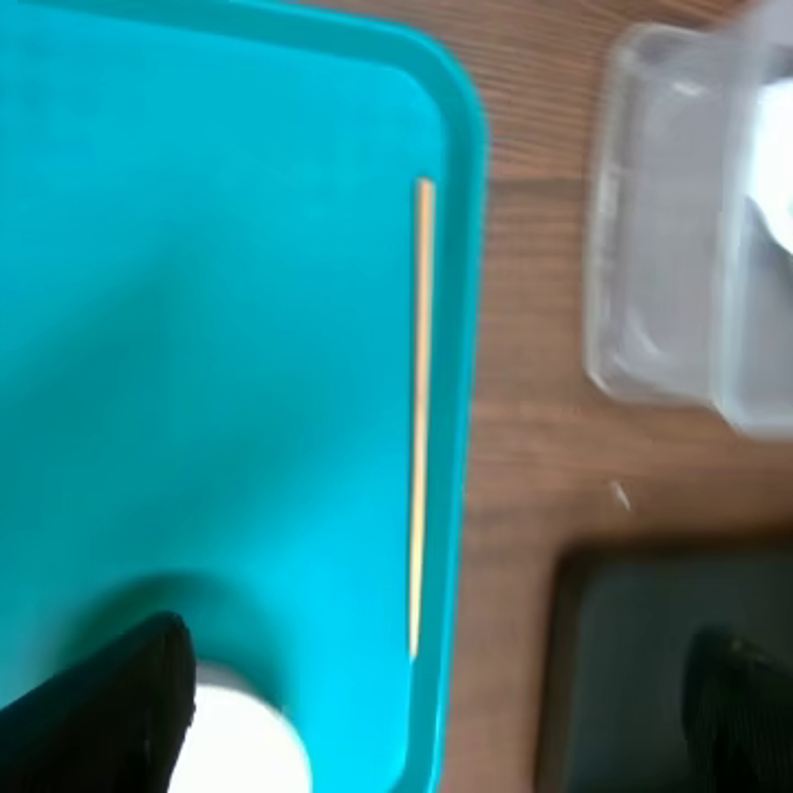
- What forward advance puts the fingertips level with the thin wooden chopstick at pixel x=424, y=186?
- roughly 275 millimetres
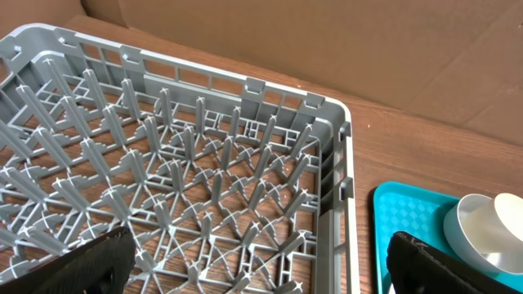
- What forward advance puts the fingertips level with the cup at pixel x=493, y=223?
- roughly 214 millimetres
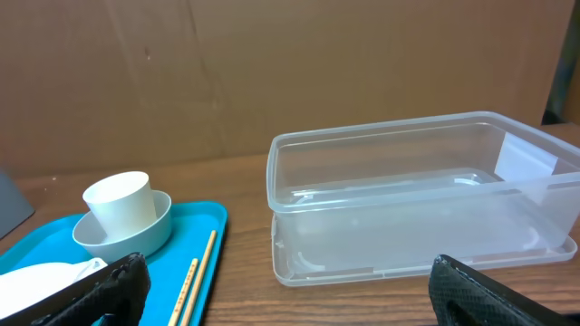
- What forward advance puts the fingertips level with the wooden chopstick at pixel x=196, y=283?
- roughly 165 millimetres
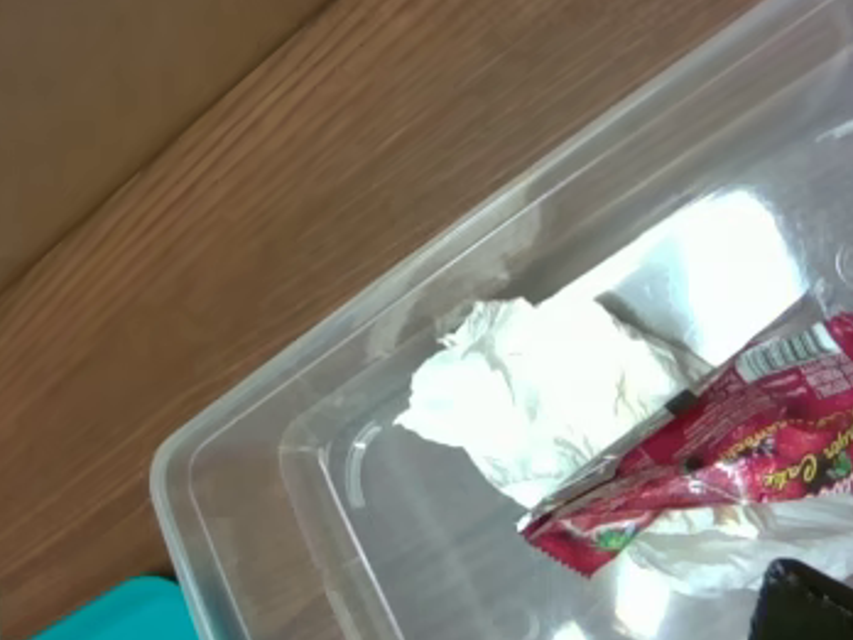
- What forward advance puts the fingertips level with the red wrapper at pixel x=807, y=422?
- roughly 140 millimetres
